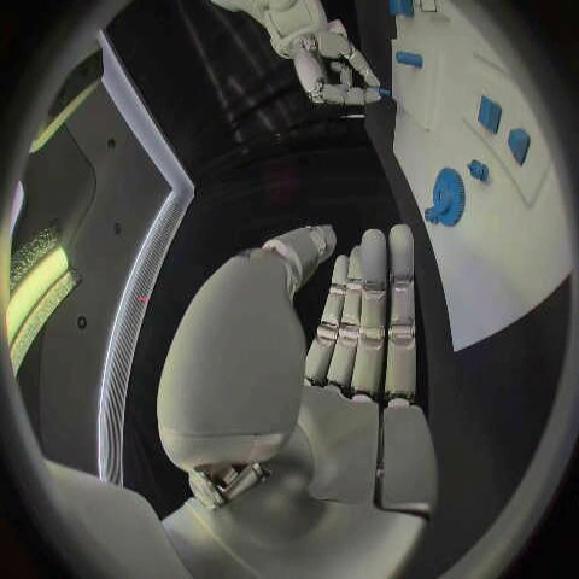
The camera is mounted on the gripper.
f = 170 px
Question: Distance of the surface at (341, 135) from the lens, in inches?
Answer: Its depth is about 39.5 inches.

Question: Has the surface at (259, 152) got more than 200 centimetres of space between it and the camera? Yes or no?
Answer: no

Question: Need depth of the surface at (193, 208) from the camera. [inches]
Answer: 59.1 inches from the camera.

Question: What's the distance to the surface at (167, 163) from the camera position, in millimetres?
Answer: Somewhere near 1337 millimetres.

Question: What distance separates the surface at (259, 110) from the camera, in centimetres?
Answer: Approximately 103.4 centimetres.

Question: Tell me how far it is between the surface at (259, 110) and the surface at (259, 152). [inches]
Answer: They're about 12.4 inches apart.

